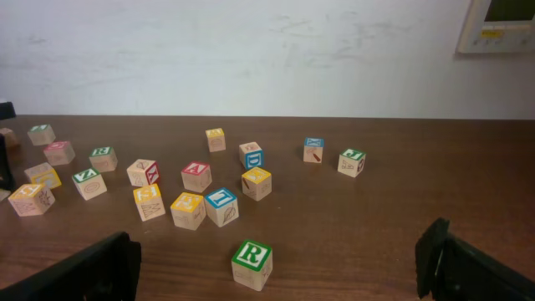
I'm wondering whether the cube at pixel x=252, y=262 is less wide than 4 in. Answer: yep
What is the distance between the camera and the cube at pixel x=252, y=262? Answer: Its depth is about 25.1 cm.
